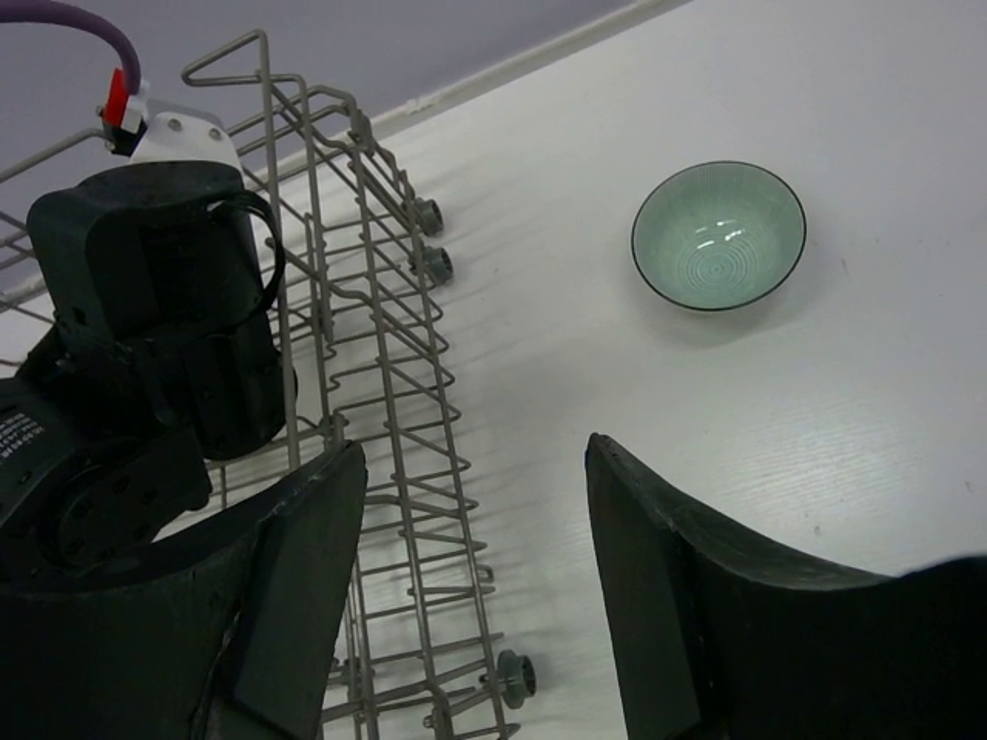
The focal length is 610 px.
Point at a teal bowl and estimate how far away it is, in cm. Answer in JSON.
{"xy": [720, 235], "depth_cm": 45.4}
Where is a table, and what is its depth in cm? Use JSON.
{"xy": [864, 387], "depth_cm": 40.1}
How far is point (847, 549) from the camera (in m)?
0.38
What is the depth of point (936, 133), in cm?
43.4
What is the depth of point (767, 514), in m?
0.40
